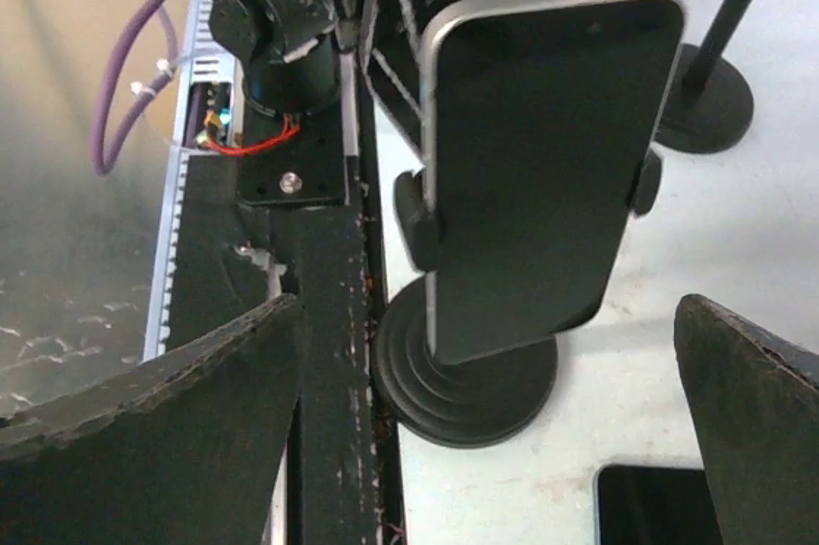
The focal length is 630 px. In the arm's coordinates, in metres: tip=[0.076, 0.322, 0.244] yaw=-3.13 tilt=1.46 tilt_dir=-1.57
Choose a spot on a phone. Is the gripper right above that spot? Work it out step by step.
Phone: pixel (548, 62)
Spot straight below the gripper: (448, 495)
Gap right in the image ≈ 0.013 m
Gap up in the image ≈ 0.056 m
Image right, in the arm's axes = (cos(yaw), sin(yaw)) = (cos(-3.13), sin(-3.13)) = (-1.000, -0.012)
Image up, in the arm's axes = (-sin(yaw), cos(yaw)) = (0.012, -1.000)
Move = gap right × image right + gap up × image up = 0.013 × (-1.000, -0.012) + 0.056 × (0.012, -1.000) = (-0.012, -0.056) m
New position = tip + move = (0.076, 0.322) + (-0.012, -0.056) = (0.064, 0.266) m
Length of the move = √((-0.012)² + (-0.056)²) = 0.057 m
Lined up (within 0.02 m)? 0.057 ≥ 0.02, so no
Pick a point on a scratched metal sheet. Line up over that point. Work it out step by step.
Scratched metal sheet: pixel (9, 238)
Spot straight below the gripper: (448, 495)
Gap right in the image ≈ -0.279 m
Gap up in the image ≈ 0.140 m
Image right, in the arm's axes = (cos(yaw), sin(yaw)) = (cos(-3.13), sin(-3.13)) = (-1.000, -0.012)
Image up, in the arm's axes = (-sin(yaw), cos(yaw)) = (0.012, -1.000)
Move = gap right × image right + gap up × image up = -0.279 × (-1.000, -0.012) + 0.140 × (0.012, -1.000) = (0.281, -0.137) m
New position = tip + move = (0.076, 0.322) + (0.281, -0.137) = (0.357, 0.185) m
Length of the move = √(0.281² + (-0.137)²) = 0.313 m
Lined up to begin with (within 0.02 m)? 0.313 ≥ 0.02, so no
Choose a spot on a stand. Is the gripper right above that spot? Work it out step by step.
Stand: pixel (708, 112)
Spot straight below the gripper: (448, 495)
Gap right in the image ≈ 0.196 m
Gap up in the image ≈ 0.289 m
Image right, in the arm's axes = (cos(yaw), sin(yaw)) = (cos(-3.13), sin(-3.13)) = (-1.000, -0.012)
Image up, in the arm's axes = (-sin(yaw), cos(yaw)) = (0.012, -1.000)
Move = gap right × image right + gap up × image up = 0.196 × (-1.000, -0.012) + 0.289 × (0.012, -1.000) = (-0.193, -0.291) m
New position = tip + move = (0.076, 0.322) + (-0.193, -0.291) = (-0.117, 0.031) m
Length of the move = √((-0.193)² + (-0.291)²) = 0.349 m
Lined up (within 0.02 m)? 0.349 ≥ 0.02, so no
